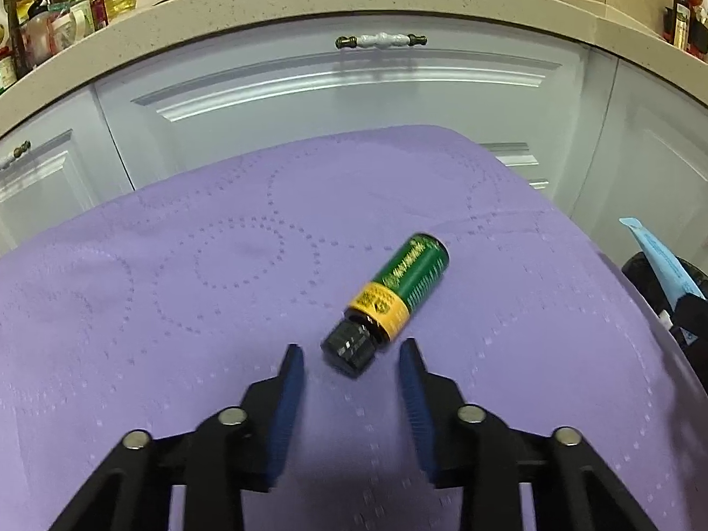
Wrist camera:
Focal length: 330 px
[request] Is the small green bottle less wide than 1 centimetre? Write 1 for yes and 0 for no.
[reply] 0
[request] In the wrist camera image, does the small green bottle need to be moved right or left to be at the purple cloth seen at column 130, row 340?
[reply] left
